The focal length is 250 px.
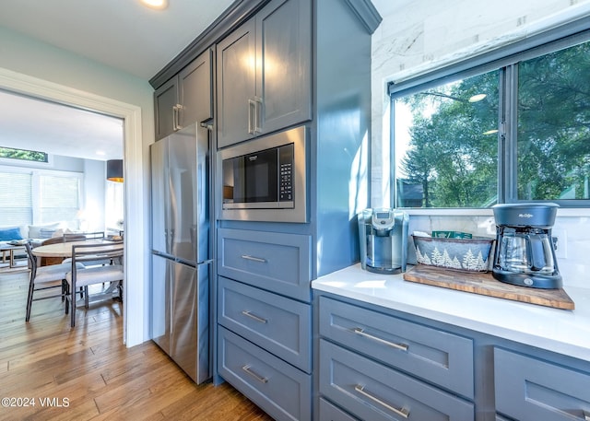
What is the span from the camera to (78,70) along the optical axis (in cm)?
196

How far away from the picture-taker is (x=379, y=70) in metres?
1.59

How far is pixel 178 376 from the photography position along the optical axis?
1821mm

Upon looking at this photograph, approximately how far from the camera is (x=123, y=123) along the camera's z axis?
7.30ft

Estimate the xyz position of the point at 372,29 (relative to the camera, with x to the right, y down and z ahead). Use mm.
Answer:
(483, -1125, 1573)

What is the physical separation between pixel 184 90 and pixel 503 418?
7.96 ft

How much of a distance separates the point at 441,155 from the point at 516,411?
1.24 m

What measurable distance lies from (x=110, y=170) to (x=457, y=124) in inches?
184

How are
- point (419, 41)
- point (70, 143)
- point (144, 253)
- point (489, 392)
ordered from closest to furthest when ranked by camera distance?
point (489, 392) → point (419, 41) → point (144, 253) → point (70, 143)

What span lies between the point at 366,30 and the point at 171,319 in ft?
7.94

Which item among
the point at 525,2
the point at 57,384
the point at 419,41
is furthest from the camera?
the point at 57,384

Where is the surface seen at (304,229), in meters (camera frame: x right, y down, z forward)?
(0.05, 0.09, 1.21)

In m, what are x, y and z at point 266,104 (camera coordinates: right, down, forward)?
(-0.15, -0.57, 1.36)

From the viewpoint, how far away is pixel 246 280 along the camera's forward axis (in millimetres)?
1469

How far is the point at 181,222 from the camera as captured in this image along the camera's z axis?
1.79 m

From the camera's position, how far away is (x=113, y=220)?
759 cm

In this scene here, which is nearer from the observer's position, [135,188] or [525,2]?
[525,2]

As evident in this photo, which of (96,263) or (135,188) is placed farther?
(96,263)

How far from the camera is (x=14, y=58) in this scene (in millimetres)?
1691

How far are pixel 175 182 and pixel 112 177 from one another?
3138 mm

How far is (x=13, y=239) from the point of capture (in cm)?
588

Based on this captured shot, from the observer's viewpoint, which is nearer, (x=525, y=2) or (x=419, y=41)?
(x=525, y=2)

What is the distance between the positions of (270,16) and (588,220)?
1.74 m
